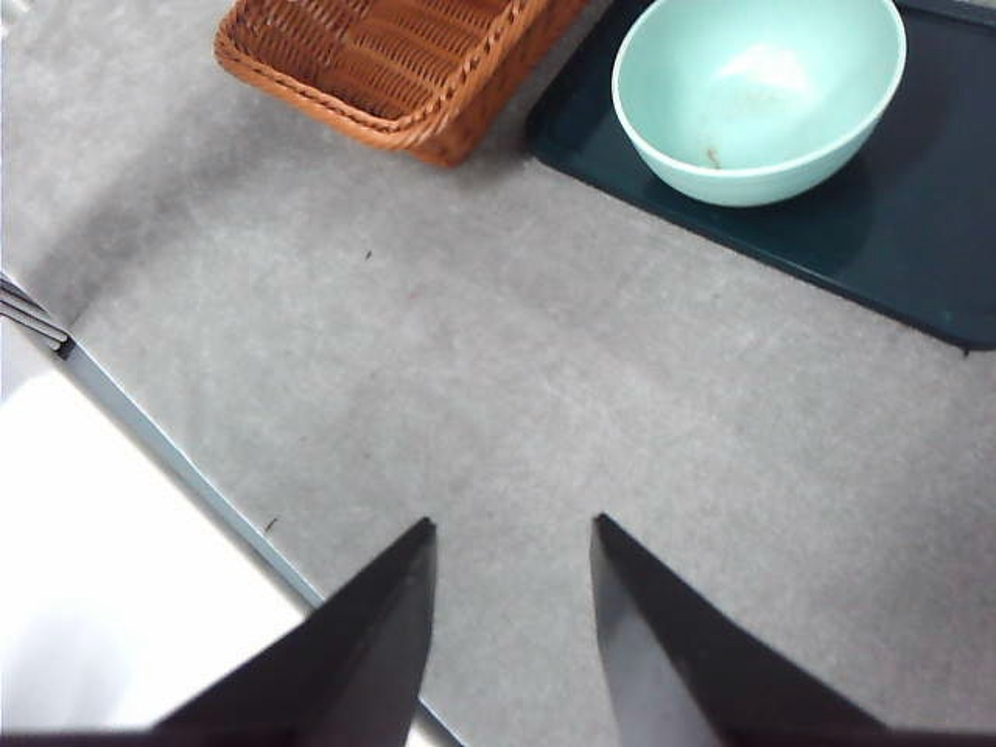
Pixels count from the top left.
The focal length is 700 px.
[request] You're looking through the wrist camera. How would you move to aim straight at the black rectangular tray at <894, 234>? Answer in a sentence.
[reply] Slide 17.1 centimetres right and 1.5 centimetres up.
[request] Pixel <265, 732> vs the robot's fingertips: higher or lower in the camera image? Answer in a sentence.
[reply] Pixel <265, 732> is lower in the camera image.
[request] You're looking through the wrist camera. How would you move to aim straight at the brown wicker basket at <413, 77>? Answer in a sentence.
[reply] Slide 6.1 centimetres left and 8.4 centimetres up.
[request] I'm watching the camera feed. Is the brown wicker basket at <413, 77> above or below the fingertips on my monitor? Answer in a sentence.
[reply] In the photo, the brown wicker basket at <413, 77> is above the fingertips.
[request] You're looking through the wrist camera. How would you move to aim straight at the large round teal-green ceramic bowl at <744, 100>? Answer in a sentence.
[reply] Slide 12.0 centimetres right and 7.1 centimetres up.
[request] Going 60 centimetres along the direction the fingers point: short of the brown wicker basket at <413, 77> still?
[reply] No
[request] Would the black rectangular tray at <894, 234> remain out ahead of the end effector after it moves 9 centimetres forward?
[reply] Yes
